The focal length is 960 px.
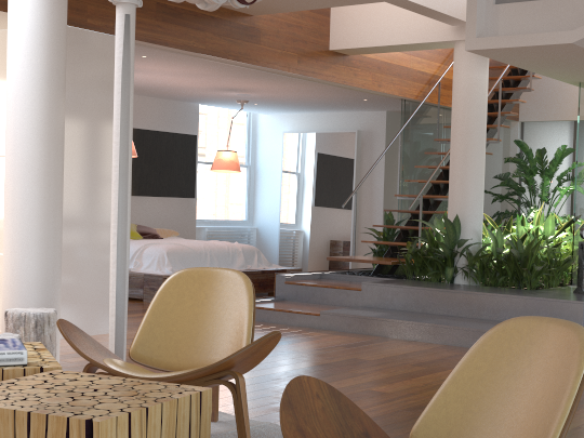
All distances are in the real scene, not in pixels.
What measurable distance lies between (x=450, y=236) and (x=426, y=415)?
19.2 ft

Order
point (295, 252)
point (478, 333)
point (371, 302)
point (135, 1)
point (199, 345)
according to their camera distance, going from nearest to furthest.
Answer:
point (199, 345), point (135, 1), point (478, 333), point (371, 302), point (295, 252)

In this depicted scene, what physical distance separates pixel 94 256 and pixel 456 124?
11.2 ft

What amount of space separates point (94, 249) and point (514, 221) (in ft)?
23.3

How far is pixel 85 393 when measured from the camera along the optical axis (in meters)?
2.63

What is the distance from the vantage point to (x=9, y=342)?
3.20 meters

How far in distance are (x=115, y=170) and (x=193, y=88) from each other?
606cm

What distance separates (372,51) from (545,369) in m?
7.15

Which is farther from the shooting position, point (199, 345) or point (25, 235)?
point (25, 235)

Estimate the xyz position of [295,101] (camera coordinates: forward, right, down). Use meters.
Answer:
(12.26, 0.06, -1.49)

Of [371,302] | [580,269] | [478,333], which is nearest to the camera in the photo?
[478,333]

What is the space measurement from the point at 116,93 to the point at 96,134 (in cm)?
201

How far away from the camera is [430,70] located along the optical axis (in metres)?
11.0

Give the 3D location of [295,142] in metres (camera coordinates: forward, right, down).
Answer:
(13.84, 0.06, -1.10)

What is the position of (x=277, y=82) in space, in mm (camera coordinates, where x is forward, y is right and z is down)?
(10482, -150, -1473)

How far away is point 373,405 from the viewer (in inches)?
197

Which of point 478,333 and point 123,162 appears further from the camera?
point 478,333

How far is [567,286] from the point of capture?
357 inches

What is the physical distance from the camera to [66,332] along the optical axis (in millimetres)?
3977

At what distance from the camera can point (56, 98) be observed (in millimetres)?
5766

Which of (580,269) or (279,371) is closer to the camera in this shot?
(279,371)

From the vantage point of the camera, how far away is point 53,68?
5740 mm

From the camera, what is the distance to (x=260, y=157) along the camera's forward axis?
1440 centimetres
